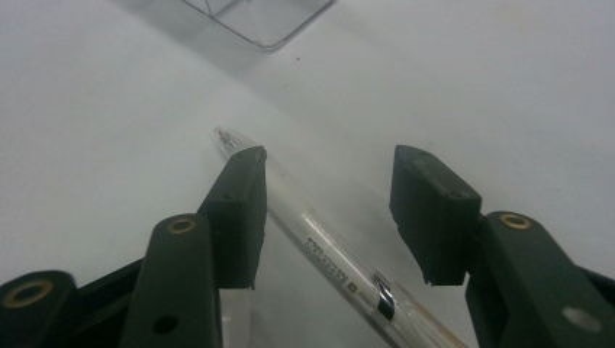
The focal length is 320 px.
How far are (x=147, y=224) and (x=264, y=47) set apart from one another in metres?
0.101

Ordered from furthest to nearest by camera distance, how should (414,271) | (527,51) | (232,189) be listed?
(527,51) > (414,271) > (232,189)

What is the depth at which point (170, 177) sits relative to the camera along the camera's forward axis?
13.0 centimetres

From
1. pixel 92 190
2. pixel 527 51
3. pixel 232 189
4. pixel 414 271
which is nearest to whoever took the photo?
pixel 232 189

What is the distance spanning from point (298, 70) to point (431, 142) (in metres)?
0.071

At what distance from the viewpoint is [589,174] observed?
12.2 centimetres

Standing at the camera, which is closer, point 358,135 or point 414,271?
point 414,271

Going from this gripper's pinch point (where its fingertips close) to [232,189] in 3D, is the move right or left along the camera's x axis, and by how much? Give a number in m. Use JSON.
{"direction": "left", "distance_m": 0.027}

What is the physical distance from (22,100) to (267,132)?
12.4 cm

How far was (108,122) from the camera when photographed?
0.145m

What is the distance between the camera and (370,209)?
12.0 centimetres

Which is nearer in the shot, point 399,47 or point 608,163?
point 608,163

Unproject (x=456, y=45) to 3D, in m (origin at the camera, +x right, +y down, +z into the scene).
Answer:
(0.074, -0.064, 0.155)

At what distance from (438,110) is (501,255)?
92 millimetres

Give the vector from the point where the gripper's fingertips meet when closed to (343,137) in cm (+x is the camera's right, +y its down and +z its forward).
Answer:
(0.7, -2.2, 2.3)

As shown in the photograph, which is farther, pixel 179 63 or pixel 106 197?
pixel 179 63

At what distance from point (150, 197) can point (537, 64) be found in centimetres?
18.4

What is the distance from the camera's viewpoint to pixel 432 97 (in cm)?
14.2

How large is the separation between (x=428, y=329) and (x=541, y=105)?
0.109 m

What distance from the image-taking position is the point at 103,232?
0.121 metres

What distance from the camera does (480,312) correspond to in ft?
0.219

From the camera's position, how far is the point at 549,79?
14.4 cm

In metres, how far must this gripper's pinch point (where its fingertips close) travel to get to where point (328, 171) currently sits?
0.017

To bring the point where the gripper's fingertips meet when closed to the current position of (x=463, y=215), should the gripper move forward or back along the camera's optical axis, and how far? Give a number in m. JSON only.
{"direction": "back", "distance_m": 0.041}

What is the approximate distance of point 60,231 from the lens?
0.122 meters

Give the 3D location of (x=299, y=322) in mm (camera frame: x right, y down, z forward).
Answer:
(-2, 49, 104)

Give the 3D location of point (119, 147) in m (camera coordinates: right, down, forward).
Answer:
(-0.083, -0.012, 0.138)
